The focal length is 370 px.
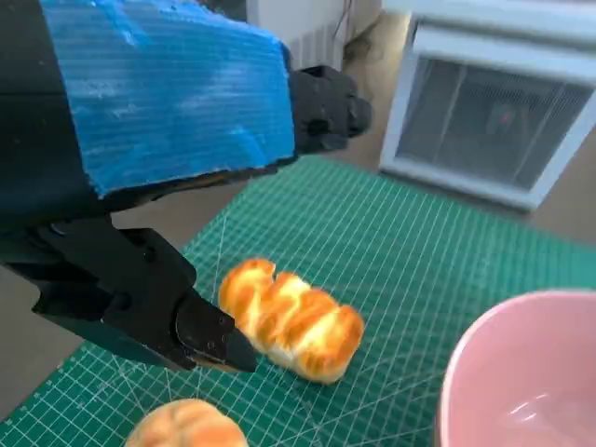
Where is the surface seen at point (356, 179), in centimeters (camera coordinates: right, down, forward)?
(7.0, -5.5, 43.0)

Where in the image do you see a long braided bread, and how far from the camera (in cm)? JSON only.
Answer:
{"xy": [291, 319], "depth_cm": 26.2}

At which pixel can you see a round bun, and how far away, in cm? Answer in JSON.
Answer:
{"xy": [184, 426], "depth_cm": 19.8}

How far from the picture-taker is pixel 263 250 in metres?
0.351

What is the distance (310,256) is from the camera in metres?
0.346

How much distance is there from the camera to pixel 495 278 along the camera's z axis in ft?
1.088

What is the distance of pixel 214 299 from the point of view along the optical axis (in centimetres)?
31.1

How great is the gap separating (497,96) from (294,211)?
3.815ft

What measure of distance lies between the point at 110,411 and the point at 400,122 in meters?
1.327

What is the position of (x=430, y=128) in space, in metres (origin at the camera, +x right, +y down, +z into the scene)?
(0.522, -0.378, 1.420)

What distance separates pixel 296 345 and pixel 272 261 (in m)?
0.105

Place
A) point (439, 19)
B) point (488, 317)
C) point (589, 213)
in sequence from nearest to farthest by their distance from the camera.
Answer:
point (488, 317)
point (439, 19)
point (589, 213)

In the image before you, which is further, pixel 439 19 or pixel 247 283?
pixel 439 19

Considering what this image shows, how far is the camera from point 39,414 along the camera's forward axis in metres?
0.244

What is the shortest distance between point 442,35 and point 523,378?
1.026 metres

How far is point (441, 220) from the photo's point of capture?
0.383m

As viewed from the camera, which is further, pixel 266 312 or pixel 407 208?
pixel 407 208

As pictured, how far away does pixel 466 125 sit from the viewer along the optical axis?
1339 millimetres

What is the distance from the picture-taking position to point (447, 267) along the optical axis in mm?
339
